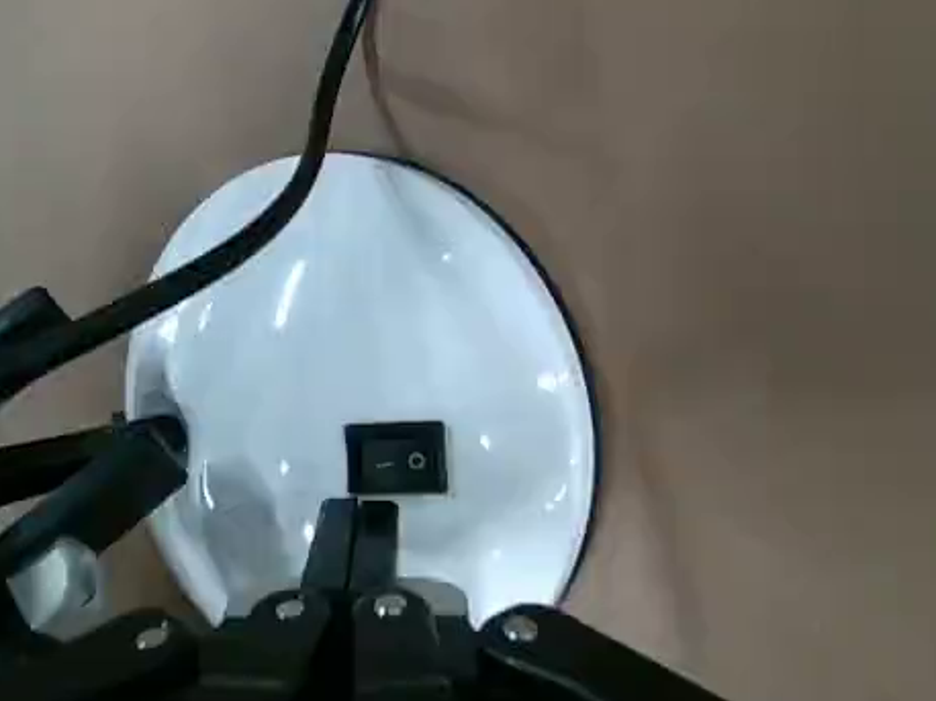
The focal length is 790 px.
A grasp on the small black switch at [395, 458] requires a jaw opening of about 0.6 in.
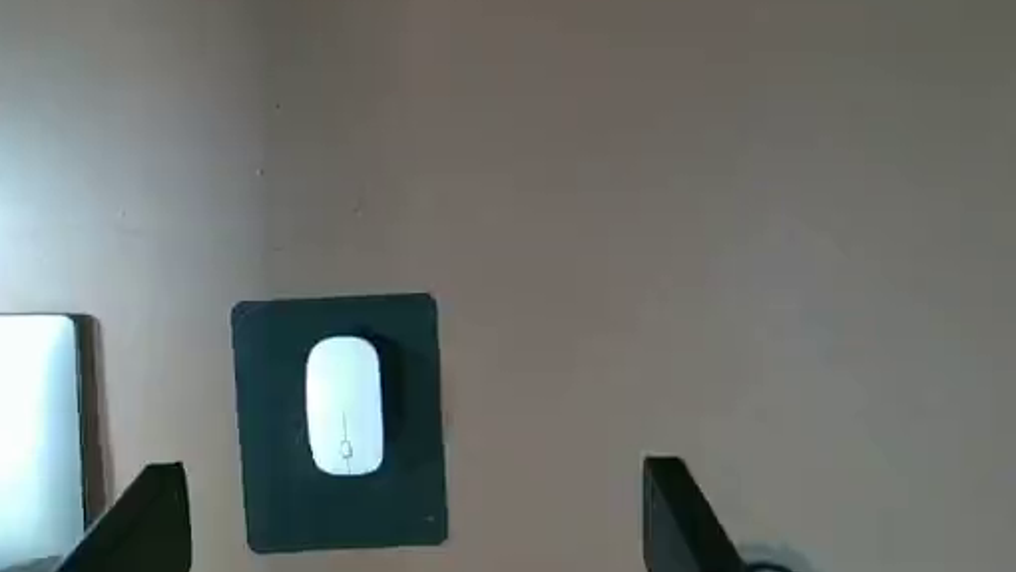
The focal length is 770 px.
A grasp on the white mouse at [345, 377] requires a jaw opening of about 2.2 in.
